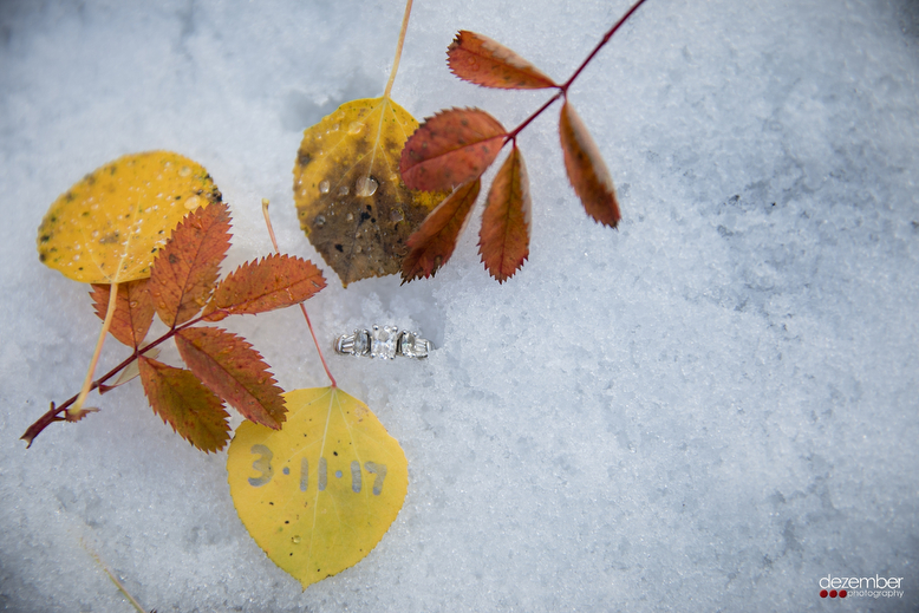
The maximum extent of the silver ring at pixel column 383, row 344 is roughly 20 mm.
